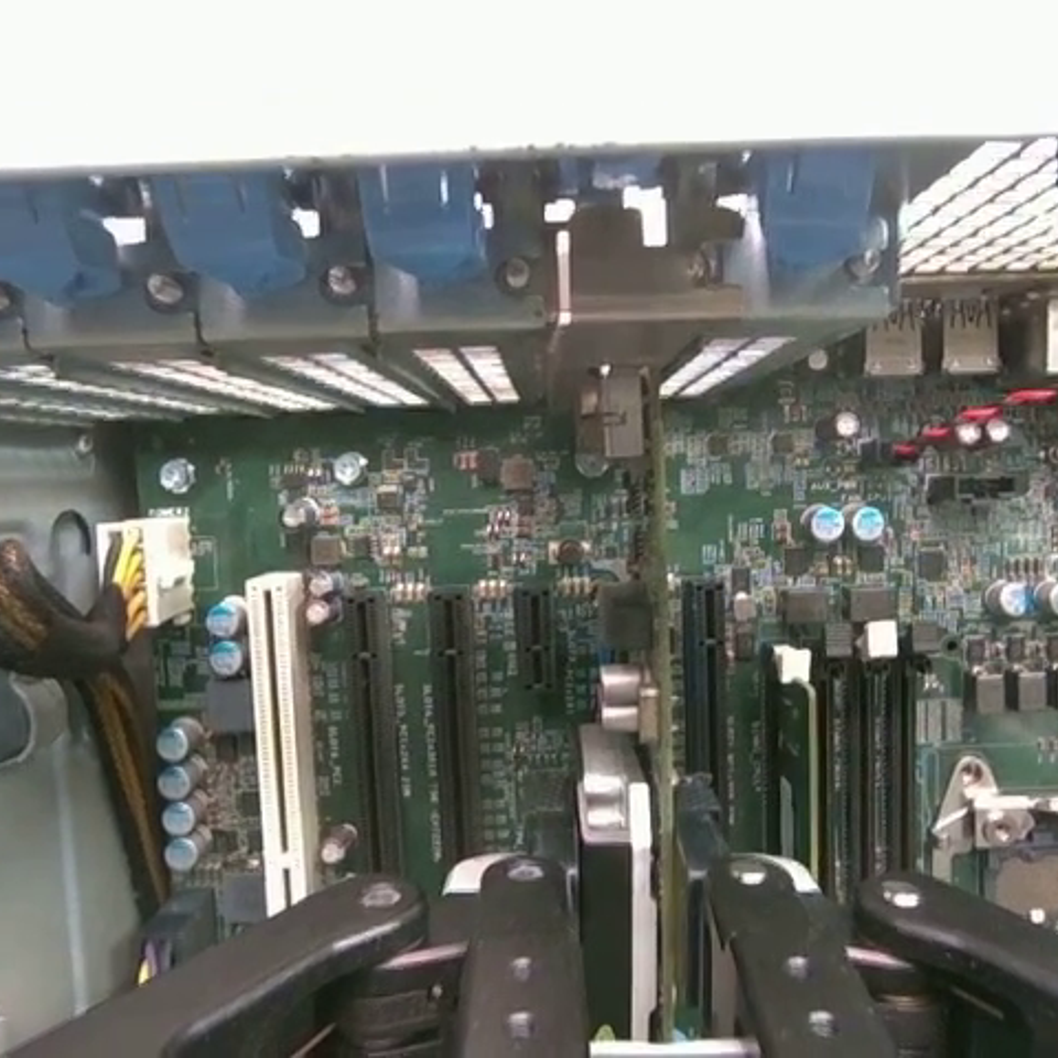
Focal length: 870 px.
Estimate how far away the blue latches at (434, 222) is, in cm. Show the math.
True size ~ 1.2 cm
Endpoints: (367, 232), (481, 216)
Apparent size = sqrt((481 - 367)**2 + (232 - 216)**2) = 115 px
Depth = focal length * true size / apparent size = 870 * 1.2 / 115 = 9.1 cm
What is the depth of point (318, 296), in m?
0.101
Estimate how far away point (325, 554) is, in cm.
21.1
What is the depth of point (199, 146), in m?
0.060
